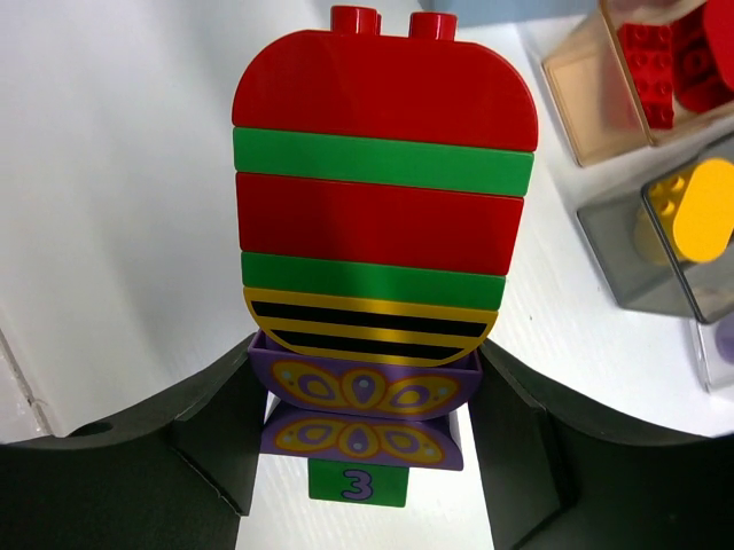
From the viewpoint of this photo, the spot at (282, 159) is 9.5cm away.
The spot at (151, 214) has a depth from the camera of 24.3cm.
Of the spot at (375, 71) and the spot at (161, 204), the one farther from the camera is the spot at (161, 204).
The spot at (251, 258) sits 10.5cm from the camera.
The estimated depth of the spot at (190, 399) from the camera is 9.1cm.
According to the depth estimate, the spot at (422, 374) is 11.7cm from the camera.
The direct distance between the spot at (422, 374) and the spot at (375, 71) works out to 7.2cm.
